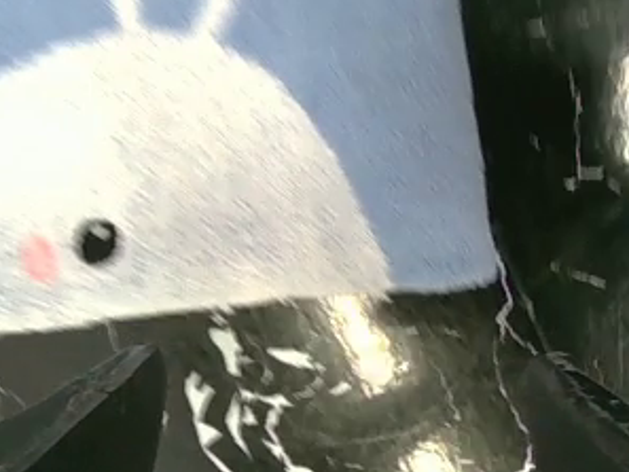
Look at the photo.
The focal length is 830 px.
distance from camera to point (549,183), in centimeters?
approximately 21.2 cm

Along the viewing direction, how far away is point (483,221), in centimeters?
approximately 20.7 cm

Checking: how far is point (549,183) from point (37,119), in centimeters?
approximately 13.9 cm

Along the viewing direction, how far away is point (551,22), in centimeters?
approximately 20.7 cm

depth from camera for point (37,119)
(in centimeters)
approximately 23.1 cm

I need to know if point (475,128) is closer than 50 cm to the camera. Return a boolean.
true

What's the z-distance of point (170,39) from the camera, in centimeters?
approximately 21.9 cm

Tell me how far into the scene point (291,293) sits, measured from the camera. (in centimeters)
approximately 21.6 cm

